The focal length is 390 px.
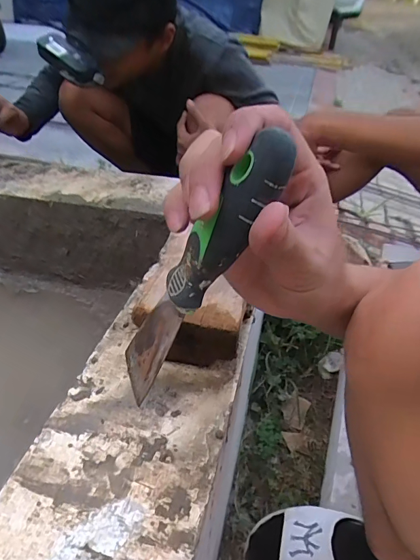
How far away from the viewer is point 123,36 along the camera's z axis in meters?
0.73

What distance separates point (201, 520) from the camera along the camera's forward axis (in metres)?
0.27

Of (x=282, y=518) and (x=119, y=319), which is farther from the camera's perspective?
(x=282, y=518)

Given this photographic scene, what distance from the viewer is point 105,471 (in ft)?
0.95

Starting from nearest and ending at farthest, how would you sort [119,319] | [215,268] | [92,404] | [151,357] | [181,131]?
[215,268], [151,357], [92,404], [119,319], [181,131]

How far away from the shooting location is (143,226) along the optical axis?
692 millimetres

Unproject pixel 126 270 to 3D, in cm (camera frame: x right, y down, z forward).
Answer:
(-16.6, -1.8, 76.5)

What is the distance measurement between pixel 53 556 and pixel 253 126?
0.29m

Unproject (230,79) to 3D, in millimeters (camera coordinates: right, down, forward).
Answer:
(43, -423, 862)

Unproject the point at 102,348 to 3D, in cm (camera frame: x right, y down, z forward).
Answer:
(-11.2, 7.3, 39.9)

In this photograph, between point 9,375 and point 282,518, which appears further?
point 9,375

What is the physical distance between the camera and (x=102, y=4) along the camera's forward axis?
691 mm

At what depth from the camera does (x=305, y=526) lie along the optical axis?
1.698 ft

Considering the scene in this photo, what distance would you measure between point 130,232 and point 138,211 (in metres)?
0.05

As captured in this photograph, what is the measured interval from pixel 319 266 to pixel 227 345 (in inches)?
6.41

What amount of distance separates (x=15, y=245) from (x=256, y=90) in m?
0.61

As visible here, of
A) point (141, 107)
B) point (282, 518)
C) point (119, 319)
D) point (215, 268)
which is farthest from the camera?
point (141, 107)

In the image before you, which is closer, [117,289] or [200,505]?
[200,505]

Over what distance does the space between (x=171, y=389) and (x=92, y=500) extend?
114 millimetres

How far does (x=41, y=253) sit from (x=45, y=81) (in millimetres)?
553

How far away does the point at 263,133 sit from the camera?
16.9 centimetres

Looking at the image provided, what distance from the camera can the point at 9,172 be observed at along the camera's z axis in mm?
806

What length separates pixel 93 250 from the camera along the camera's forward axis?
748mm
